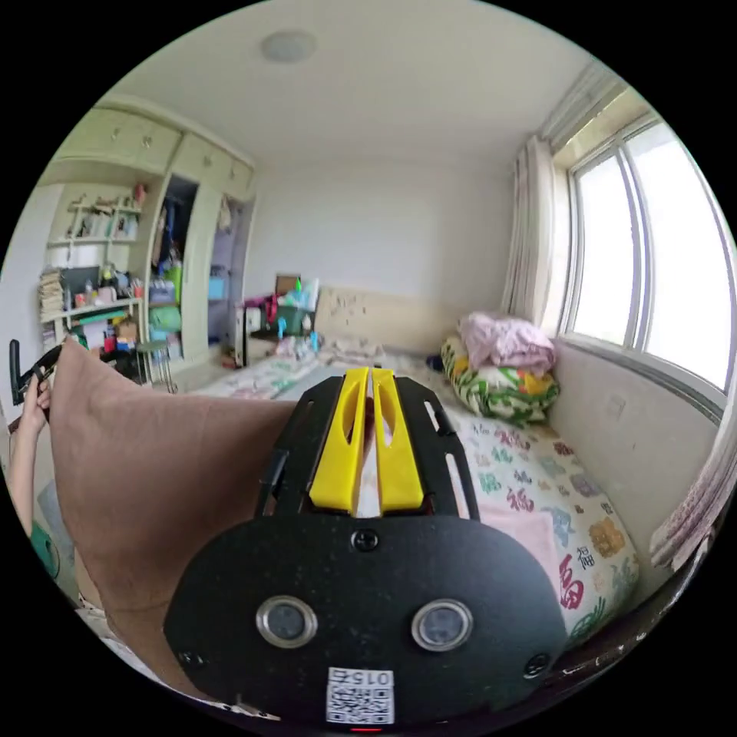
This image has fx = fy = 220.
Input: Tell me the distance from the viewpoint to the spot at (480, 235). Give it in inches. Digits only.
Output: 84.5
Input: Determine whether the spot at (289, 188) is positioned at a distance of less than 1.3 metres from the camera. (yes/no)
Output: No
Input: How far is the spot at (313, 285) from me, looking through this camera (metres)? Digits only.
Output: 2.790
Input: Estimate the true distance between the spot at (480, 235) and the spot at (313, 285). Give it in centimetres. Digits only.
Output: 229.3
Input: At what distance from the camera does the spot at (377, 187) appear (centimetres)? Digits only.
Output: 225.6
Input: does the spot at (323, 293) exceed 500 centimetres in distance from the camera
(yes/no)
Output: No
